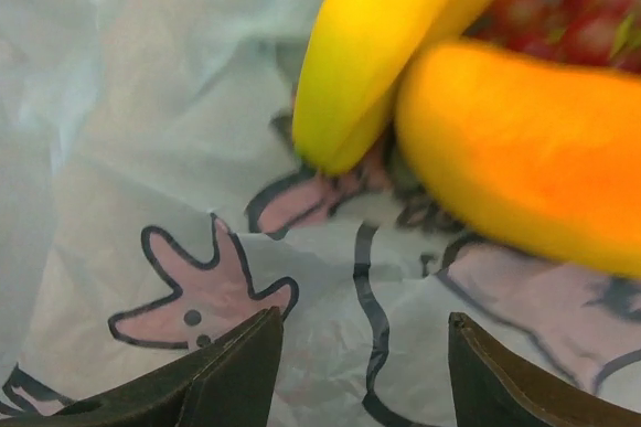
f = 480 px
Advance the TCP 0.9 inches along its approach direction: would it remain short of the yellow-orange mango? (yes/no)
Yes
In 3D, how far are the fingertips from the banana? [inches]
3.4 inches
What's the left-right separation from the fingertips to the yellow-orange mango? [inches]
Right: 2.4 inches
